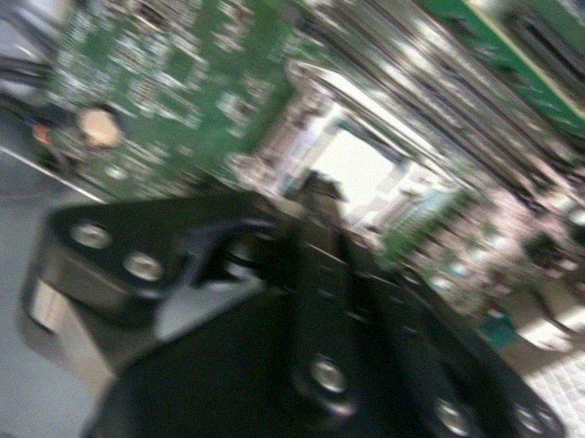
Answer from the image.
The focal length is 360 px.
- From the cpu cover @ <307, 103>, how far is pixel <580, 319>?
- Roughly 0.189 m.
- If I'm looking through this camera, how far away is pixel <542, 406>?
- Roughly 0.082 m.
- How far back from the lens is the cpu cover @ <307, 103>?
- Roughly 0.163 m.
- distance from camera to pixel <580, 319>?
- Roughly 0.196 m.
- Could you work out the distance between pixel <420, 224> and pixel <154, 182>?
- Roughly 0.151 m.
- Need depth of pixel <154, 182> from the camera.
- Roughly 0.202 m.
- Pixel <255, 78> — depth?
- Roughly 0.165 m.
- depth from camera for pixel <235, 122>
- Roughly 0.178 m.
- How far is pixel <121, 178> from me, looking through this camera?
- Roughly 0.203 m.
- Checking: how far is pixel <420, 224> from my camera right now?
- Roughly 0.203 m.
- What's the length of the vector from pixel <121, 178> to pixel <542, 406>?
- Roughly 0.205 m.
